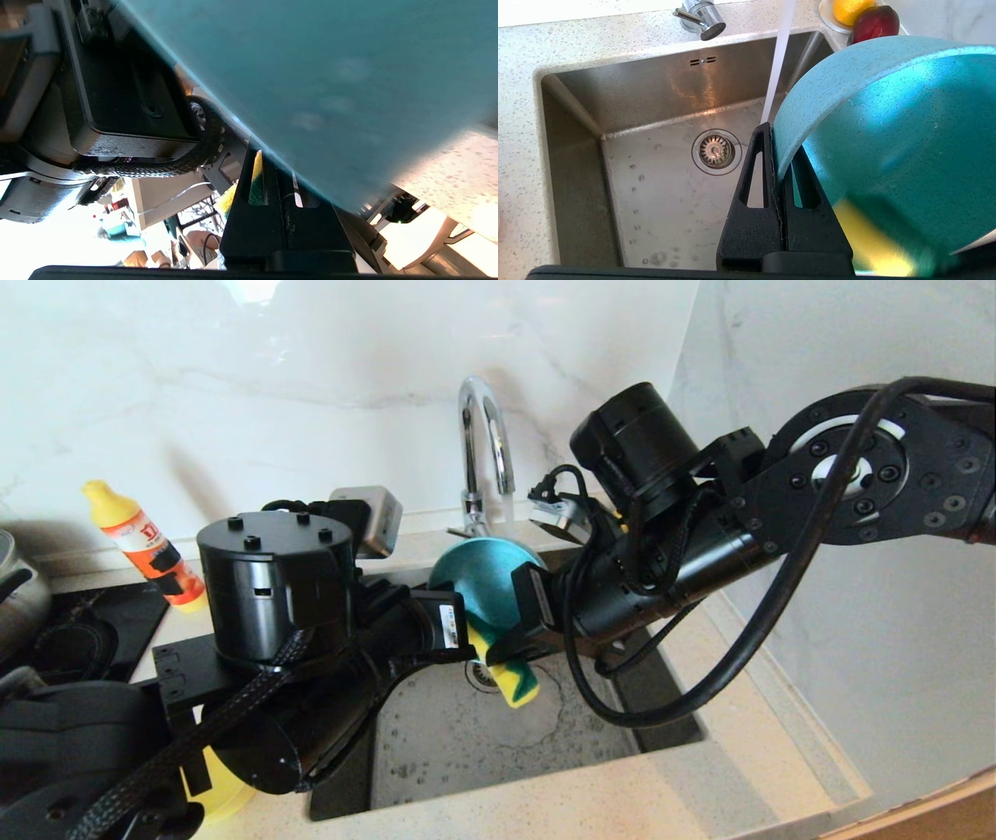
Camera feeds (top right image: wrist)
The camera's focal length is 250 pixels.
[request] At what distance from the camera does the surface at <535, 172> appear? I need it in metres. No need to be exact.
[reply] ~0.30 metres
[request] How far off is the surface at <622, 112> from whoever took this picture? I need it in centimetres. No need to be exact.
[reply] ~50 centimetres
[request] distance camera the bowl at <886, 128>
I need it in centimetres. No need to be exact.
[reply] ~15 centimetres
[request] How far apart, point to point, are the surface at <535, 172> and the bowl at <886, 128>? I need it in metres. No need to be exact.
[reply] ~0.37 metres
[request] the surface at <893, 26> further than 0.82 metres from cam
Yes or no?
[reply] No
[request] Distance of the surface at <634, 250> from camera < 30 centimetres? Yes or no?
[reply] No
